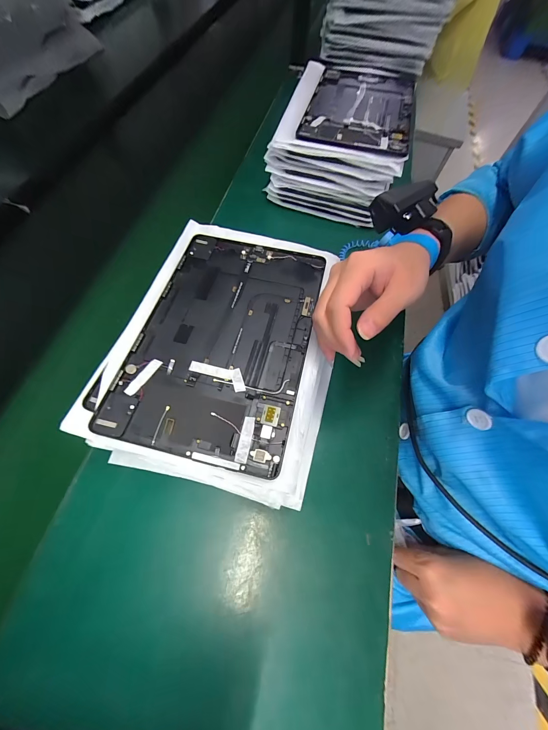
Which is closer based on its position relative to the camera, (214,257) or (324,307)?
(324,307)

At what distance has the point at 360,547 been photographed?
288 mm

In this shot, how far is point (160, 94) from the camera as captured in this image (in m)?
0.841

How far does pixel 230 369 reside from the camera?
0.904ft

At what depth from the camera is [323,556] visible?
285 millimetres

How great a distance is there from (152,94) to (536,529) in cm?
122.3

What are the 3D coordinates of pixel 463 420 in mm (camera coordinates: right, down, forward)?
(173, 51, 260)

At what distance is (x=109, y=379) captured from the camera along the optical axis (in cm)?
26.4

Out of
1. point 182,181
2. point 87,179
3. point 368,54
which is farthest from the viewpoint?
point 182,181

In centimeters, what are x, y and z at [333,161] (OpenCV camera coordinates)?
(9.2, -31.3, 43.7)

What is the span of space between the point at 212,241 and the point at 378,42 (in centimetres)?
90.0

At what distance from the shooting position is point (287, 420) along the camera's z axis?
0.252 m

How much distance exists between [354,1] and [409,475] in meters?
1.117

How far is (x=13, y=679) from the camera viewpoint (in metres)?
0.231

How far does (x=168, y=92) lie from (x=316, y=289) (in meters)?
0.991

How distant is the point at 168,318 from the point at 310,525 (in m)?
0.263

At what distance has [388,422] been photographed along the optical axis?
1.158 ft

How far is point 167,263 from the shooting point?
1.078ft

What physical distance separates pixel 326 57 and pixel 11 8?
76.7 centimetres

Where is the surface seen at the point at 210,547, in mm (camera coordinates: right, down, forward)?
(-67, 193, 299)

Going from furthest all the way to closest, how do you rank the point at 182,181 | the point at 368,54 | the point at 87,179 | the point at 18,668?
1. the point at 182,181
2. the point at 87,179
3. the point at 368,54
4. the point at 18,668

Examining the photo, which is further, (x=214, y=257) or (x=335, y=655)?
(x=214, y=257)

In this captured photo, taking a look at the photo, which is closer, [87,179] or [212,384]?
[212,384]
